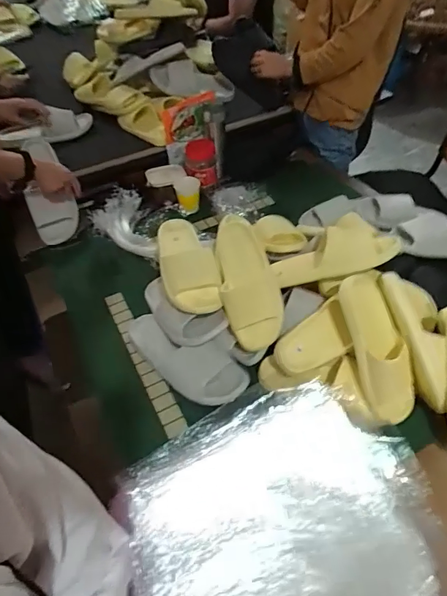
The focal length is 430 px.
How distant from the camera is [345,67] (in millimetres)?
1125

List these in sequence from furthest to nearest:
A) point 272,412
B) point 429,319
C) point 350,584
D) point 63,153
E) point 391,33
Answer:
point 63,153
point 391,33
point 429,319
point 272,412
point 350,584

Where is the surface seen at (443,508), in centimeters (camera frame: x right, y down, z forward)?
(34.5, 33.0, 66.7)

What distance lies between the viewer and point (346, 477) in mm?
666

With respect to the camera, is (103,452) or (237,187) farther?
(237,187)

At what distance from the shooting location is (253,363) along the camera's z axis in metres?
0.82

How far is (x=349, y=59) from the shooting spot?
110.6 centimetres

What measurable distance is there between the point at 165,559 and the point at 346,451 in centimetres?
31.6

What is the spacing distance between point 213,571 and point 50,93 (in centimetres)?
131.9

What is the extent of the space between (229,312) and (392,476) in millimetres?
383

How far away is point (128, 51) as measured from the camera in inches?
50.33

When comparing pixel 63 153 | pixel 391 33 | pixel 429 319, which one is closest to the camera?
pixel 429 319

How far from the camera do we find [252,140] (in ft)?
4.47

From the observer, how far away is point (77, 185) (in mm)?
1022

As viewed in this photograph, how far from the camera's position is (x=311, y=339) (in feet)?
2.50

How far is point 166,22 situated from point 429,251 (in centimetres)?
91.9

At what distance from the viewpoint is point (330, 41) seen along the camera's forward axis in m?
1.08

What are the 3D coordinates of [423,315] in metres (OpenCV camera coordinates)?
(0.380, 0.033, 0.810)

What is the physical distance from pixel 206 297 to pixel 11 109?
2.561 feet

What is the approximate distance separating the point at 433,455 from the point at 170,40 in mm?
1189

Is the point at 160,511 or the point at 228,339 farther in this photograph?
the point at 228,339

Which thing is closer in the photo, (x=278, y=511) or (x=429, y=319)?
(x=278, y=511)

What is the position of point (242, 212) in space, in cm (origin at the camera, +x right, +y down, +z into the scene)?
(4.9, -21.6, 107.7)
